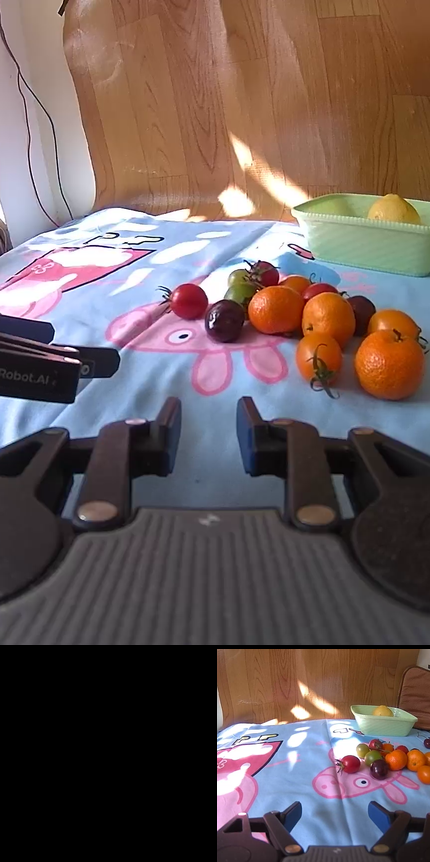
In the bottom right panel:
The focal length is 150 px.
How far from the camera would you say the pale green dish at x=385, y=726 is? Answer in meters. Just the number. 0.335
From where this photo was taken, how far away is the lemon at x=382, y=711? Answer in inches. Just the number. 15.4
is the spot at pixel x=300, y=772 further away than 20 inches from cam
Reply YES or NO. NO
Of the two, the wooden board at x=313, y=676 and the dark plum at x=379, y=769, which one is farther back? wooden board
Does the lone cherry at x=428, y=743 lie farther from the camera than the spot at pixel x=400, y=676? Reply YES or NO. NO
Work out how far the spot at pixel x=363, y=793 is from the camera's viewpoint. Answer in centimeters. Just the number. 19.0
